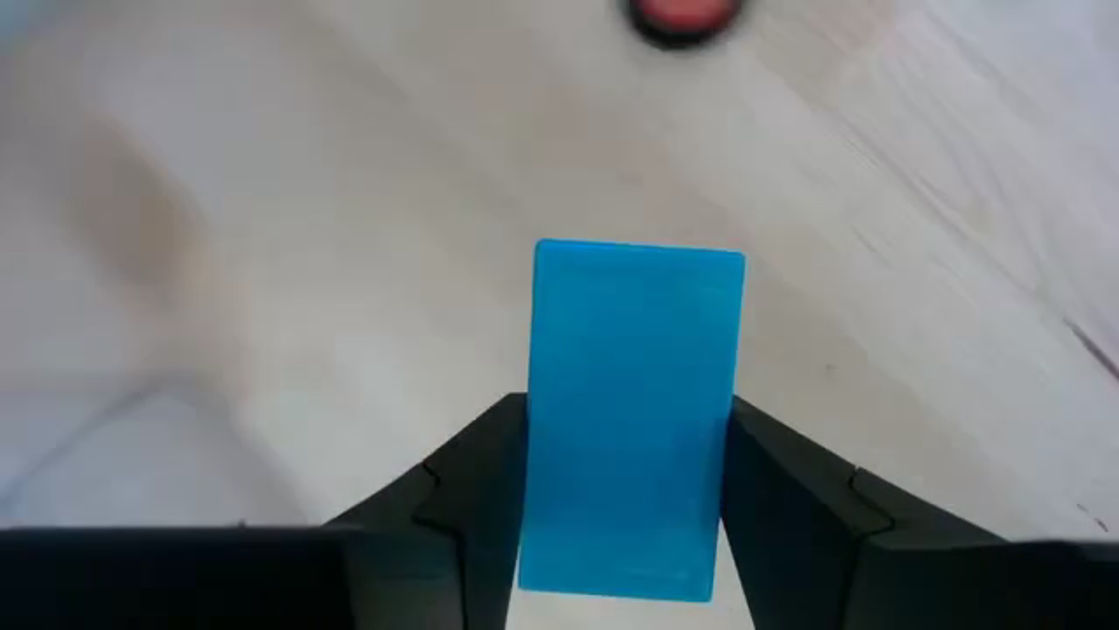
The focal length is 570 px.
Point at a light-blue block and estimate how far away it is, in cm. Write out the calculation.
Location: (635, 303)
Opposite edges: (617, 594), (641, 245)
Size in the image = sqrt((641 - 617)^2 + (594 - 245)^2) = 350 px
Actual size ≈ 6.0 cm
Distance from the camera = focal length * actual size / size in the image = 570 * 6.0 / 350 = 9.8 cm
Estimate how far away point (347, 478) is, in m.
0.216
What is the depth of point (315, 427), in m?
0.218
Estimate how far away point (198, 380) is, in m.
0.226
